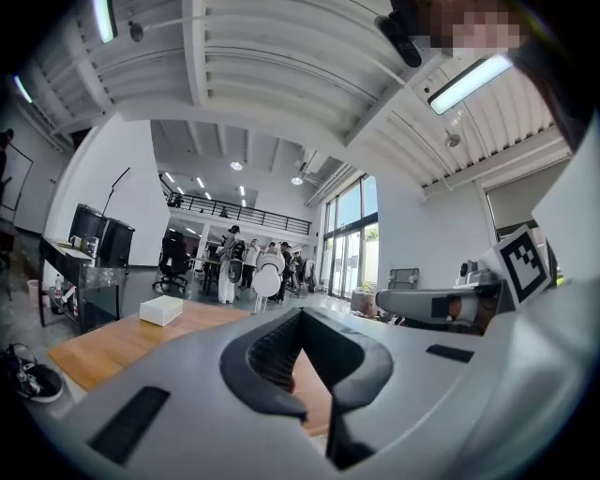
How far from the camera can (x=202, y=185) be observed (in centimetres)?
631.3

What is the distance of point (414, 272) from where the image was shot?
7.216 ft

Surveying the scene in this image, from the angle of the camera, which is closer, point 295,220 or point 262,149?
point 262,149

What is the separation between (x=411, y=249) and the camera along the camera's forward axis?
241.9 cm

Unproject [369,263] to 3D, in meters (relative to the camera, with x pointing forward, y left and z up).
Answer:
(3.915, -2.052, -0.759)

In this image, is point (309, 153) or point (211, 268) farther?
point (309, 153)

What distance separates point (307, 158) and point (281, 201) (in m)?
2.880

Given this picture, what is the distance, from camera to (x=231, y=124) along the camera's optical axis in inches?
51.78

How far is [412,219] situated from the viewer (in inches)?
98.56

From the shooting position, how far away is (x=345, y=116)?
1339 millimetres

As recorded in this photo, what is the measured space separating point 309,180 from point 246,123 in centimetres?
557.3

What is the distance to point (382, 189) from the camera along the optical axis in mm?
3407

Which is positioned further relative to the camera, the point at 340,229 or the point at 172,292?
the point at 340,229

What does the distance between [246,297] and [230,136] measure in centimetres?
657.0

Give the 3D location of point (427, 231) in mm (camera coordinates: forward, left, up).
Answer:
(2146, -2385, 138)

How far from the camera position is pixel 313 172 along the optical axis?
250.47 inches

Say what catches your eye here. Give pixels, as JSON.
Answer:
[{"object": "lamp", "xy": [266, 278]}]

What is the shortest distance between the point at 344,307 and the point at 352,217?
10.394 feet
